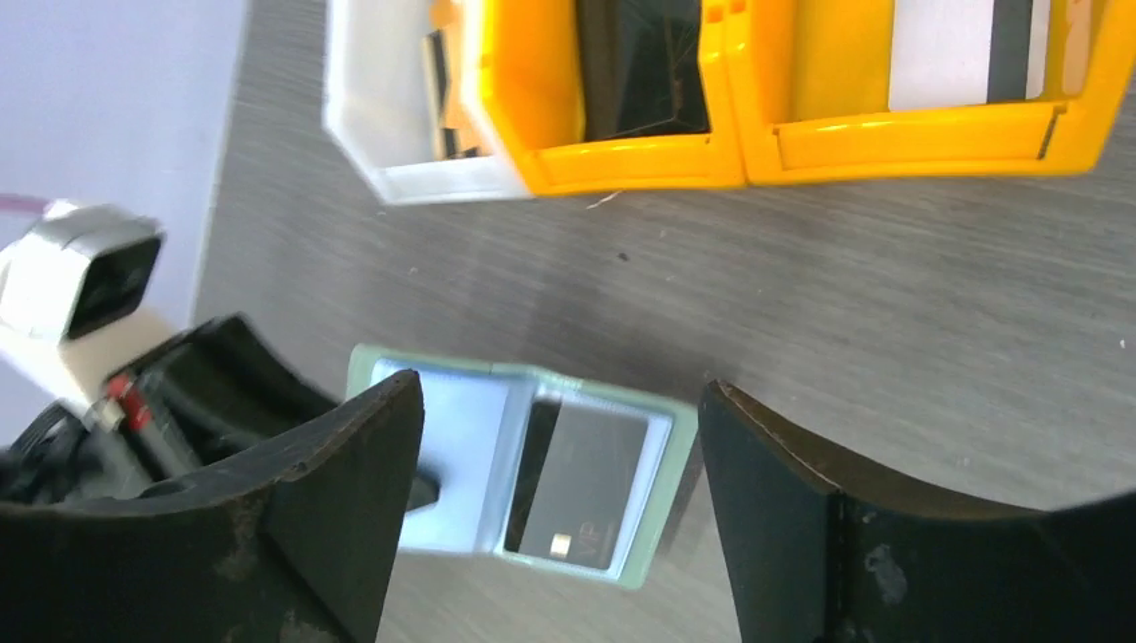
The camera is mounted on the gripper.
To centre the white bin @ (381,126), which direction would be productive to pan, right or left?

Left

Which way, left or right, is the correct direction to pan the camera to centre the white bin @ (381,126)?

Left

